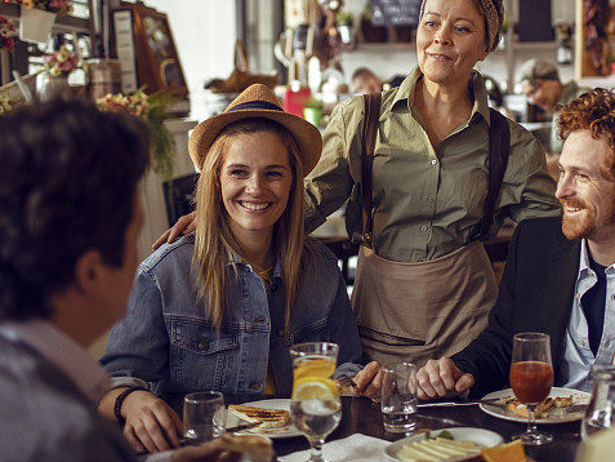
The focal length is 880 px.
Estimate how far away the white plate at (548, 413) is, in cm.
176.0
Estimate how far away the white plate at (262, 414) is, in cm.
172.6
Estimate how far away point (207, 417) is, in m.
1.578
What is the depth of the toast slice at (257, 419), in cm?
174.1
